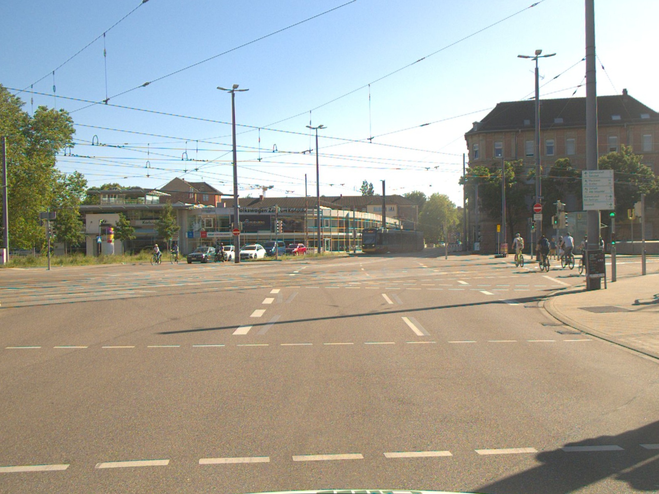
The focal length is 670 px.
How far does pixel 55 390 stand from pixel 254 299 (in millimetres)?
11463

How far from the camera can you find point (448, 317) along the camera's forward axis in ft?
48.3

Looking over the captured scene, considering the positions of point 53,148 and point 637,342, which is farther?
point 53,148

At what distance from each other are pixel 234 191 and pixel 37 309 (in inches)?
1542

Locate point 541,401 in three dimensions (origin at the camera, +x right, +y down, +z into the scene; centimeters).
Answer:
(212, 148, 665)

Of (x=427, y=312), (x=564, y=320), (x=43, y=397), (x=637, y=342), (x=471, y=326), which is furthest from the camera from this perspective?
(x=427, y=312)

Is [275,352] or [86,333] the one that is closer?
[275,352]

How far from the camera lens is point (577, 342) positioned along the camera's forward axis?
36.1ft

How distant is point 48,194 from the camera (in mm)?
72512

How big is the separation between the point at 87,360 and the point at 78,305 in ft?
27.1

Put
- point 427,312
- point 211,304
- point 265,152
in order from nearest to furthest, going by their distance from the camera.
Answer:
point 427,312
point 211,304
point 265,152

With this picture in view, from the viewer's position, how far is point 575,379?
25.8ft

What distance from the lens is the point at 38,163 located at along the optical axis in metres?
69.4

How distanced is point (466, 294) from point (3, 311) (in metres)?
12.8

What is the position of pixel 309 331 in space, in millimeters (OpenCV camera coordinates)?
(-377, 1475, 12207)

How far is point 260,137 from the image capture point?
109 feet

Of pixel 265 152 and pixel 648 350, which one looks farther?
pixel 265 152

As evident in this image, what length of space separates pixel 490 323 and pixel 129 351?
292 inches

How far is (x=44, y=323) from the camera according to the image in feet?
43.9

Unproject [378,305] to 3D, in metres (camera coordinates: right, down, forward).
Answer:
(1.27, 1.44, 17.17)

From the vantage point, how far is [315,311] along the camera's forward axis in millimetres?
15697

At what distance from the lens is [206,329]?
12.6 metres

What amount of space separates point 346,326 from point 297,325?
0.96m
